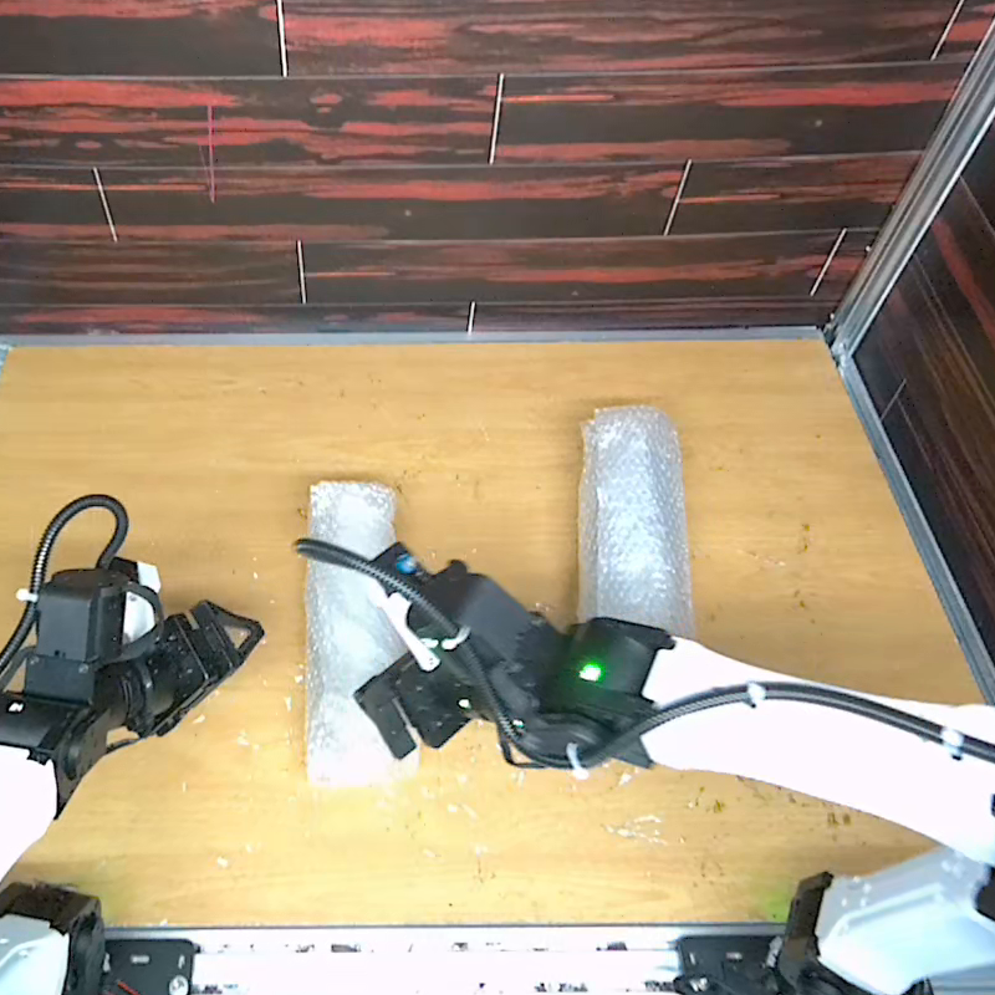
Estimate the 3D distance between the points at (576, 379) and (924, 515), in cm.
44.3
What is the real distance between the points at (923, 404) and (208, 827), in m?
0.940
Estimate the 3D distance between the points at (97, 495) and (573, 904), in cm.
54.3
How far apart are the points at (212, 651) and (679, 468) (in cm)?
54.1
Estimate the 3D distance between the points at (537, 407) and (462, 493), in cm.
16.4
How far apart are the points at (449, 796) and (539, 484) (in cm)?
38.0
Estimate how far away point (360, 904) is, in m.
0.803
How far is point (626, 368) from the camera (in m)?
1.190
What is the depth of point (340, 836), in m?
0.834
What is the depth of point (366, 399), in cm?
116.3
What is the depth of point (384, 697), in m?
0.701
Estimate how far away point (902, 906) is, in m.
0.561
